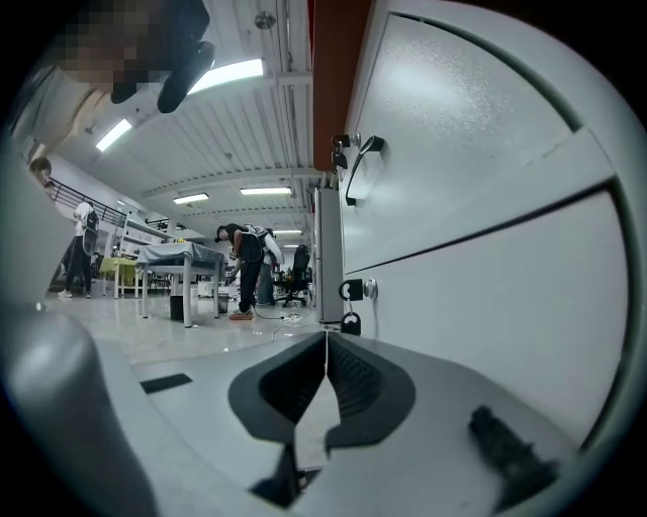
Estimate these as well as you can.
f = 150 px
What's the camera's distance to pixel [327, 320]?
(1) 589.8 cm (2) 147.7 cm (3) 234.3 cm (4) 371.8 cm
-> 2
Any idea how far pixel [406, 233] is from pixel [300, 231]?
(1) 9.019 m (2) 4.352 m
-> 2
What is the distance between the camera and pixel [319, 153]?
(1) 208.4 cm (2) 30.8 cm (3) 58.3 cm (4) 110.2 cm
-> 2
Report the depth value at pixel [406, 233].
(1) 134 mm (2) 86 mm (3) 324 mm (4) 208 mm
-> 2
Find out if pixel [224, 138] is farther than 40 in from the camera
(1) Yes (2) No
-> 1
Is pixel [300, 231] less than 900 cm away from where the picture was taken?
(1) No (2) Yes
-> 2
